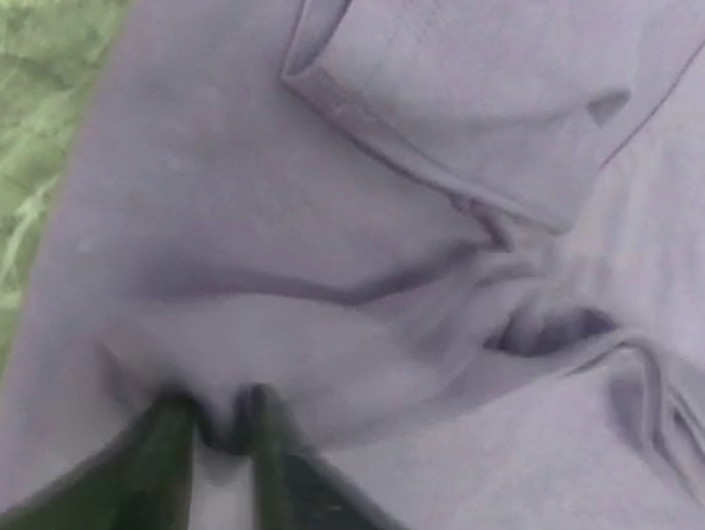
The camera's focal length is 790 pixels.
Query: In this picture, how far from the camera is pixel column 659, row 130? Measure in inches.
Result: Approximately 9.4 in.
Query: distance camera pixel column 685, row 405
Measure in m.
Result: That's 0.259 m.
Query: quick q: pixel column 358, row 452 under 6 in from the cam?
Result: No
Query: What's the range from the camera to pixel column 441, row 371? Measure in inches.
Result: Roughly 8.6 in.
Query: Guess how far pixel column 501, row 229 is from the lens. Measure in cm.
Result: 21.6 cm, roughly.
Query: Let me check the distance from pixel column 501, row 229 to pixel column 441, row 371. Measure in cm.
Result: My estimate is 4.1 cm.
